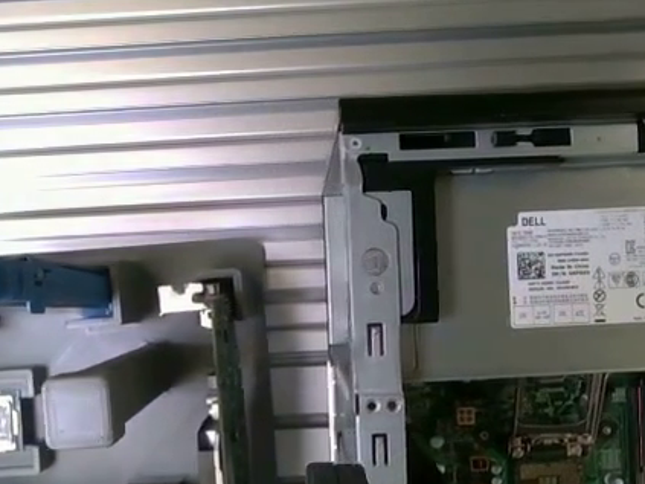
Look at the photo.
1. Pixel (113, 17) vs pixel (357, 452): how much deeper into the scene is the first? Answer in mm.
182
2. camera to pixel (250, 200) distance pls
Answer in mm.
381
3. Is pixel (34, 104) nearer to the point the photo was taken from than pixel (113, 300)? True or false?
False.
